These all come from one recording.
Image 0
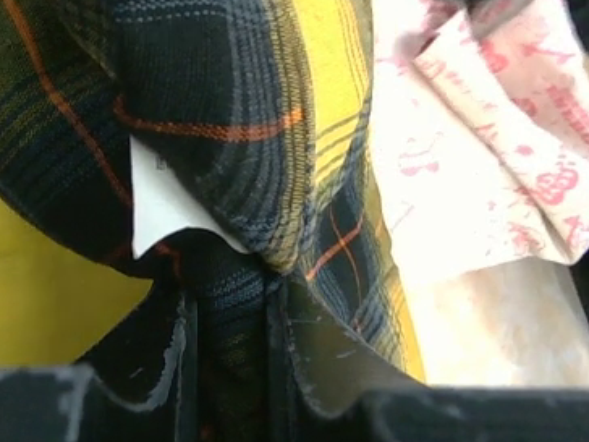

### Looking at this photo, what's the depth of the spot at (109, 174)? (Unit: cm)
11.7

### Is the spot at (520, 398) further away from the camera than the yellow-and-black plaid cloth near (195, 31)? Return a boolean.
False

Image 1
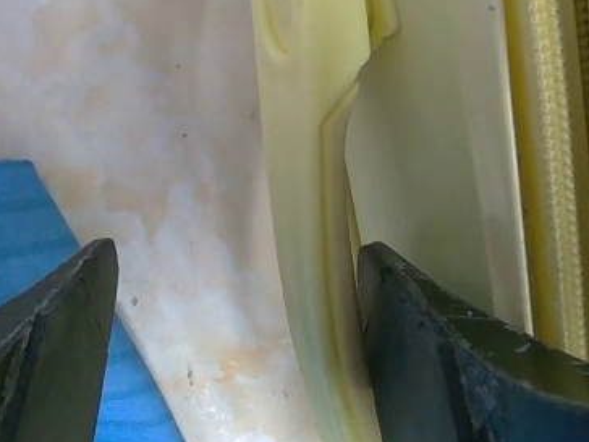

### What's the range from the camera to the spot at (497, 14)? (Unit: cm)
9.0

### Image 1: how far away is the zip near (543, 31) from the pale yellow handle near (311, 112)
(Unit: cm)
4.1

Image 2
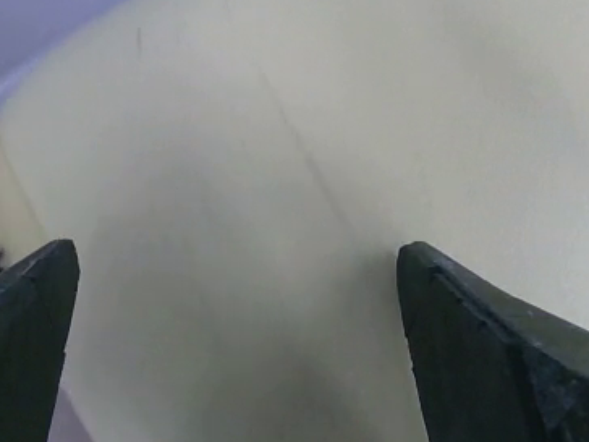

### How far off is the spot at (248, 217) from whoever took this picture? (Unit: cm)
16.7

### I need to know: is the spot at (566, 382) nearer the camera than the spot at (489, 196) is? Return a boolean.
True

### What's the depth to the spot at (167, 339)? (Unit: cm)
16.8

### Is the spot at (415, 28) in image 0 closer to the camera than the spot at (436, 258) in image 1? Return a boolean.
False

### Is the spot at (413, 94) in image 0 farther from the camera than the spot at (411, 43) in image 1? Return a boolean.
True

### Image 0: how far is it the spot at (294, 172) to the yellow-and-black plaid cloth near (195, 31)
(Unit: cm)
3.1

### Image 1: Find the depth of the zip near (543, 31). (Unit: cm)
8.9

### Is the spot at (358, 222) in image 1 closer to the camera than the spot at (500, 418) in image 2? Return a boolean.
False

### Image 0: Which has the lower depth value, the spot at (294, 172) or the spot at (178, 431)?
spot at (178, 431)

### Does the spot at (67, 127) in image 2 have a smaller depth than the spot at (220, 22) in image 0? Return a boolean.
False

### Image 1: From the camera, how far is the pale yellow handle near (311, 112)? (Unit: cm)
11.4

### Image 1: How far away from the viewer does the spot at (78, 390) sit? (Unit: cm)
11.4

